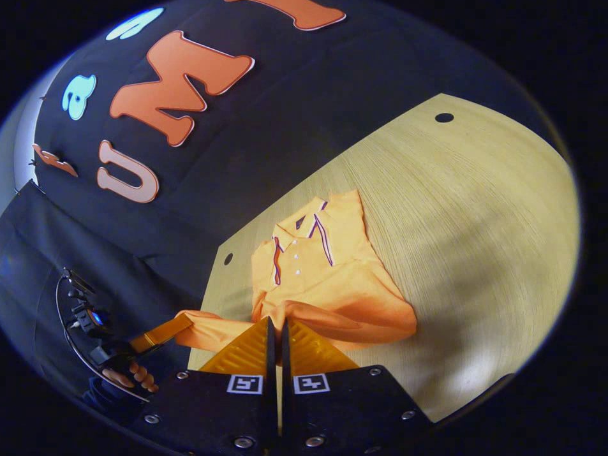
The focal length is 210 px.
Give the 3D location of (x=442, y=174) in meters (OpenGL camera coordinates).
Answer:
(0.245, 0.105, -0.287)

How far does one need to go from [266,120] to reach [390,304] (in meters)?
0.508

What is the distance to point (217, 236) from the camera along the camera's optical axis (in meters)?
0.828

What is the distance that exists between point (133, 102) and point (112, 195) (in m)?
0.464

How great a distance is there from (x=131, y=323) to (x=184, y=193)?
2.986ft

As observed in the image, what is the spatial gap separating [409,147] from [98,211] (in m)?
1.133

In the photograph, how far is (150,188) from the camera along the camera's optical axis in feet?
1.856

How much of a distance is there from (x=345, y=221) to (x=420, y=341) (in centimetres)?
26.7

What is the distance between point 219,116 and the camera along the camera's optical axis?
16.15 inches

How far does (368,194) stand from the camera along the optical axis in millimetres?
402

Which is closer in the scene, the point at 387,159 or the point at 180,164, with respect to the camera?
the point at 387,159

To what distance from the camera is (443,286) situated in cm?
20.1

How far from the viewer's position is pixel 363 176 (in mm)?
443

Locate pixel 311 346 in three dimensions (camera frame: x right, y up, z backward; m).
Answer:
(0.007, -0.076, -0.100)

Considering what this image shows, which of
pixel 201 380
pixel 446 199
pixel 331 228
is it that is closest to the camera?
pixel 201 380

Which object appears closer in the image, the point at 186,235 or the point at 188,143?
the point at 188,143

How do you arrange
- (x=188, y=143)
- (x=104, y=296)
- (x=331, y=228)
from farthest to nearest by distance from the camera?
(x=104, y=296)
(x=188, y=143)
(x=331, y=228)

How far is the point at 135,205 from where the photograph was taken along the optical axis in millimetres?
612

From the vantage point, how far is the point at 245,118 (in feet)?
1.407

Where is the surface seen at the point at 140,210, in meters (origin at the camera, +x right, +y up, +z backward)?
(-0.646, 0.089, -0.629)

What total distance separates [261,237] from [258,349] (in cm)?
53.9

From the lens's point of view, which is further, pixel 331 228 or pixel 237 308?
pixel 237 308

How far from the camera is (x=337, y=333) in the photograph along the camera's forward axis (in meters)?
0.150
